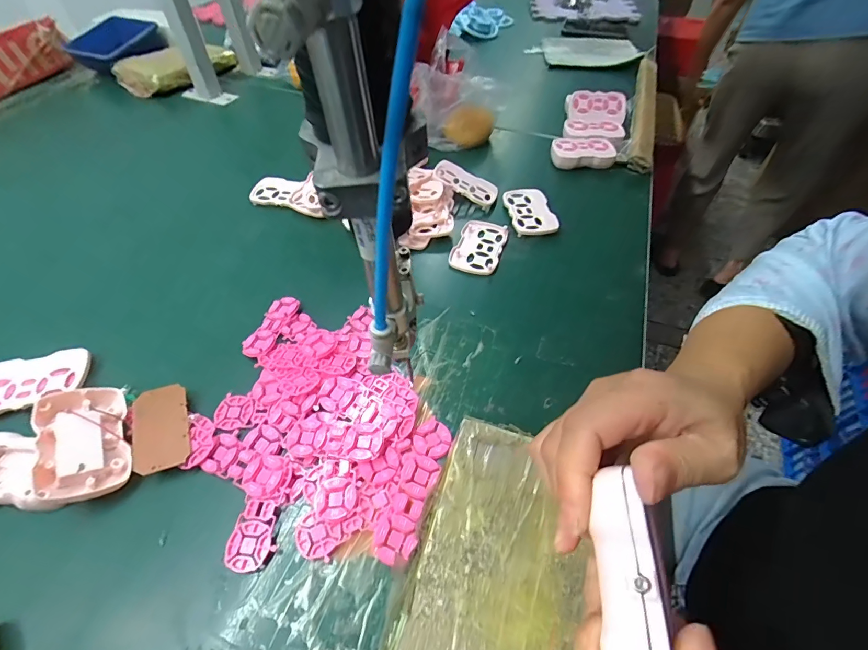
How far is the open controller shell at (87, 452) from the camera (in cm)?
30.6
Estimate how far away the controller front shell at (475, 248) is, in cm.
47.6
